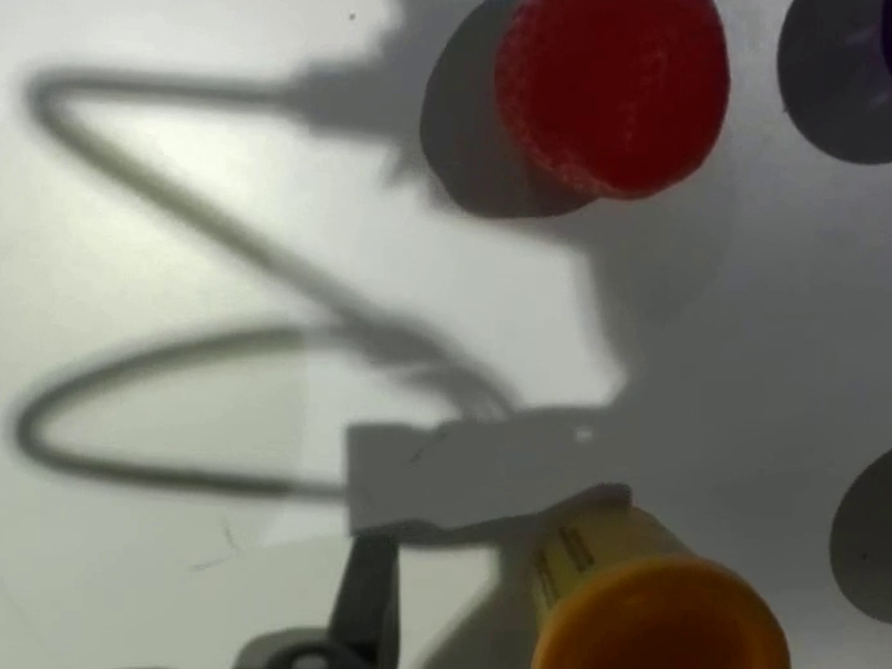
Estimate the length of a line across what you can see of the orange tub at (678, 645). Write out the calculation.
True size ≈ 4.9 cm
Endpoints: (535, 645), (788, 645)
Apparent size = 788 - 535 = 253 px
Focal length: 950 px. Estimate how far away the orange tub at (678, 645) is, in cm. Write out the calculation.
Distance = focal length * true size / apparent size = 950 * 4.9 / 253 = 18.4 cm
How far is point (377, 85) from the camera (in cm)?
20.2
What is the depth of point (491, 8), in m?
0.20
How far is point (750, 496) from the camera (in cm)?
23.7
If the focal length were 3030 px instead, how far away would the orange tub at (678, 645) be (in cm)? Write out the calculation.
Distance = focal length * true size / apparent size = 3030 * 4.9 / 253 = 58.7 cm
